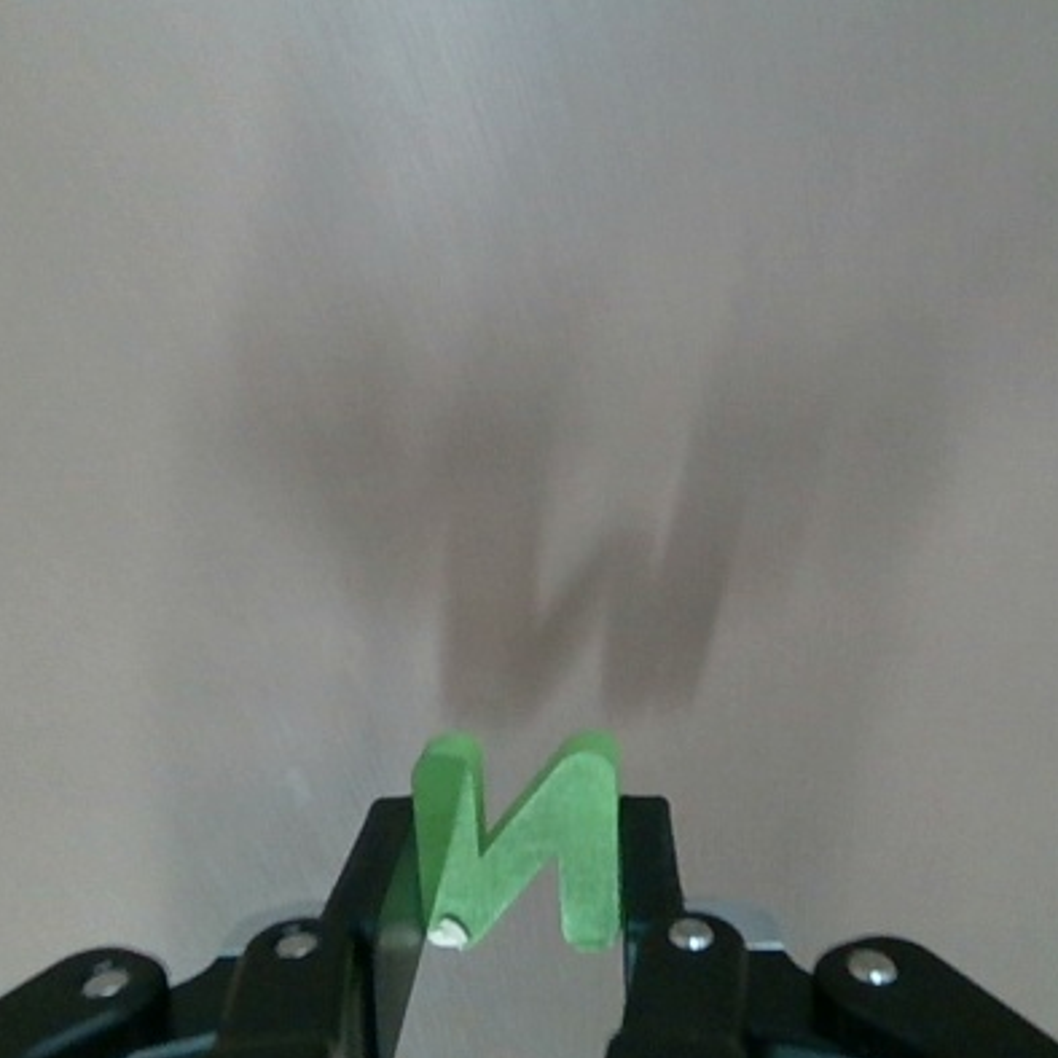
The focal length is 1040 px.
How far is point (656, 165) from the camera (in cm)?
17.0
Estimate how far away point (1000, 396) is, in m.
0.180
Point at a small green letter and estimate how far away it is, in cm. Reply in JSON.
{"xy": [476, 871], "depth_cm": 14.7}
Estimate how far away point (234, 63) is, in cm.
16.5
